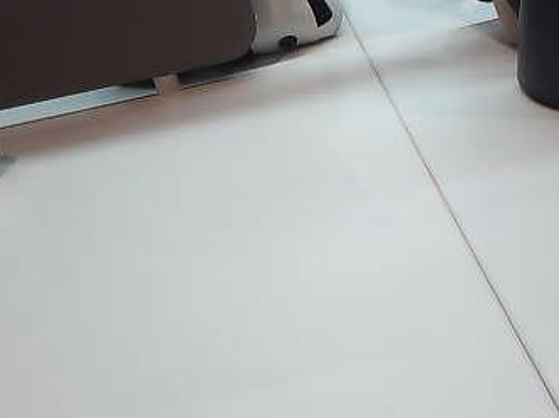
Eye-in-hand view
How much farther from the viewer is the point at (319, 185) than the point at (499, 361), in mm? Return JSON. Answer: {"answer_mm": 188}
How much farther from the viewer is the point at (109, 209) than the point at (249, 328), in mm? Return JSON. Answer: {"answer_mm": 165}
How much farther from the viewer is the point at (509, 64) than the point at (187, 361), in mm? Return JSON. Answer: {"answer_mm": 263}
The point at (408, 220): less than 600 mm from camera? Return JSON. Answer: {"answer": true}
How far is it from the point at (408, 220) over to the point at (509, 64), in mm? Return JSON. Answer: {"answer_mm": 261}
